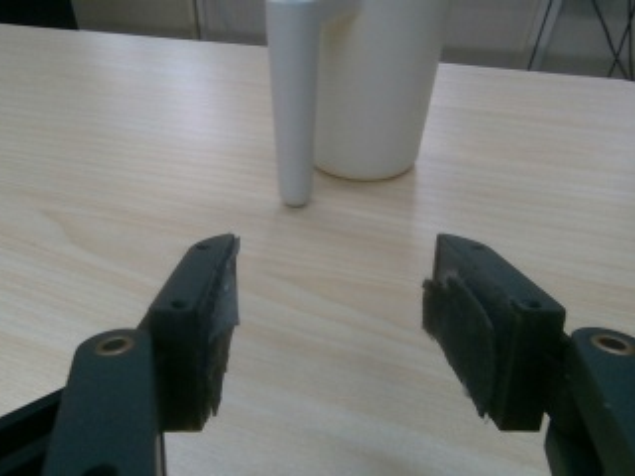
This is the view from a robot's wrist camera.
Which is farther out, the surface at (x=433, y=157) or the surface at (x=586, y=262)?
The surface at (x=433, y=157) is farther.

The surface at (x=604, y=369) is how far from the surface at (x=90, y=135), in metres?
Estimated: 0.313 meters.

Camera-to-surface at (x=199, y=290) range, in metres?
Roughly 0.075 meters.

